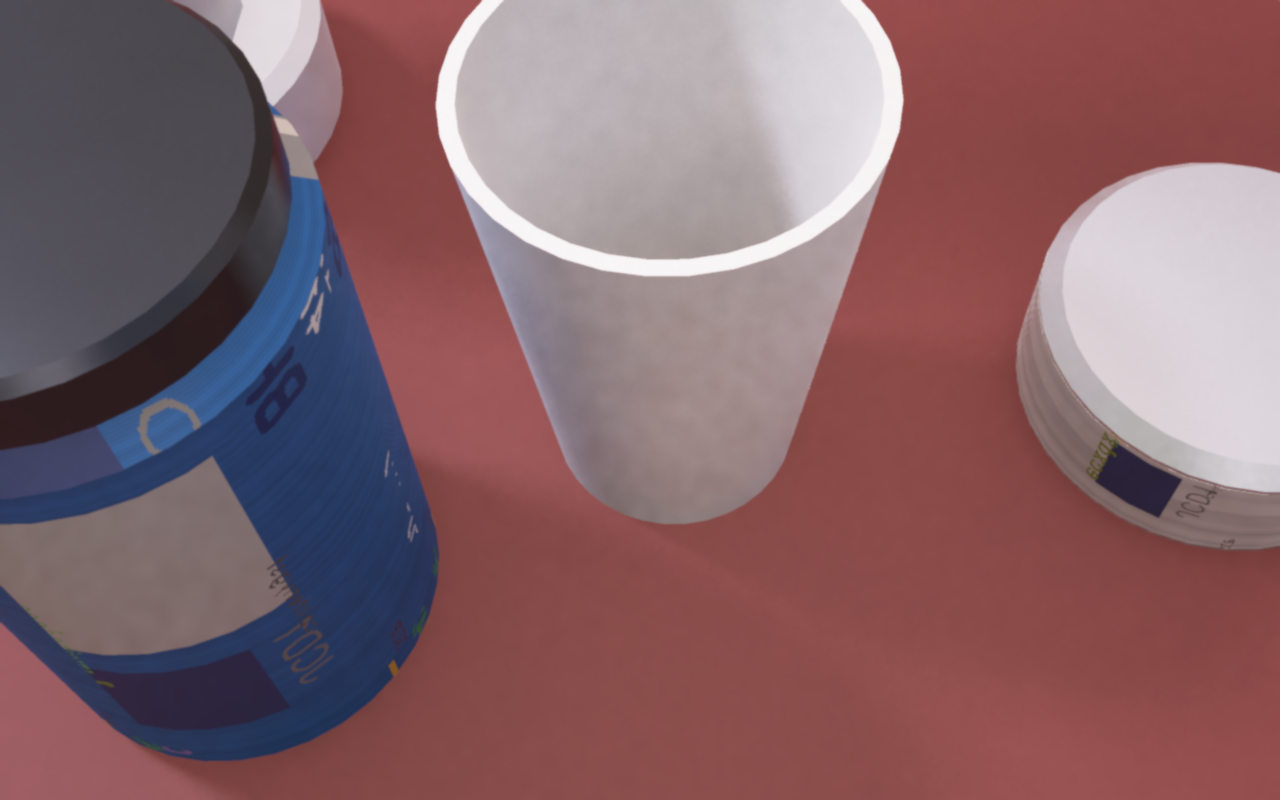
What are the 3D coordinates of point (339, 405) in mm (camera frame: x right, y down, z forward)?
(-48, 1, 230)

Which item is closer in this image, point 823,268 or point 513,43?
point 823,268

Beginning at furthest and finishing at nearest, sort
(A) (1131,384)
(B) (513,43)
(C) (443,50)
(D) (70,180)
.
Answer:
(C) (443,50)
(A) (1131,384)
(B) (513,43)
(D) (70,180)

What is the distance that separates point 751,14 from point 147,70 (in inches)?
4.49

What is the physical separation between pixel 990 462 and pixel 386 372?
0.14m

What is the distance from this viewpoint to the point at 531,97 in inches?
10.83

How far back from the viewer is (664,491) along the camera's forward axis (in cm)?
30.5

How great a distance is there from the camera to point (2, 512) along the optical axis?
0.647ft

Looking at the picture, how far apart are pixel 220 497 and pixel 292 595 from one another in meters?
0.04

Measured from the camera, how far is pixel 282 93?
0.35 m

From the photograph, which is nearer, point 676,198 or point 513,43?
point 513,43

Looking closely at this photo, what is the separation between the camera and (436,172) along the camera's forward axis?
1.239 ft

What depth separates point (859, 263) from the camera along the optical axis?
0.36 m

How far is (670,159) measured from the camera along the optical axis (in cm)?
30.4

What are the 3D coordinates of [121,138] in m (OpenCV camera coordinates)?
(-0.071, -0.036, 0.200)

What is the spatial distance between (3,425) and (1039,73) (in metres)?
0.29

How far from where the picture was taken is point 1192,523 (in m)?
0.30

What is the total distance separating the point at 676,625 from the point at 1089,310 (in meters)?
0.11

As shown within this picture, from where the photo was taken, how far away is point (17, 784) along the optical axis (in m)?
0.30

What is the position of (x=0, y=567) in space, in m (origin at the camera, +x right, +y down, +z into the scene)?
(-0.094, 0.025, 0.214)

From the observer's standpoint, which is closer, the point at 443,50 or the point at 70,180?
the point at 70,180

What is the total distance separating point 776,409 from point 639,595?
5.7 centimetres

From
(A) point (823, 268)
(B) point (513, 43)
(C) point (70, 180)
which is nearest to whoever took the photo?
(C) point (70, 180)
